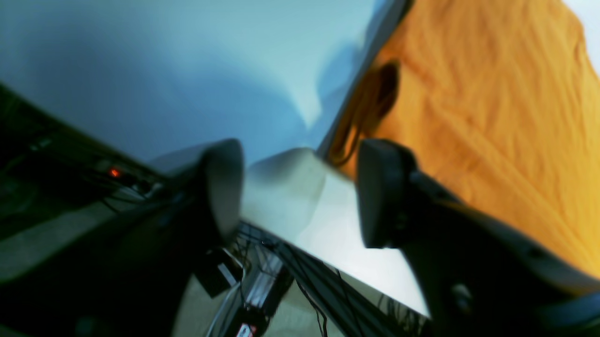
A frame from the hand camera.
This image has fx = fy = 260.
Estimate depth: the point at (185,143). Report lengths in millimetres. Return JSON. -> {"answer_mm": 110}
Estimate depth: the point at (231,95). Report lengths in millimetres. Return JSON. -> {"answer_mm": 116}
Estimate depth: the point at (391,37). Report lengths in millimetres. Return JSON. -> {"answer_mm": 144}
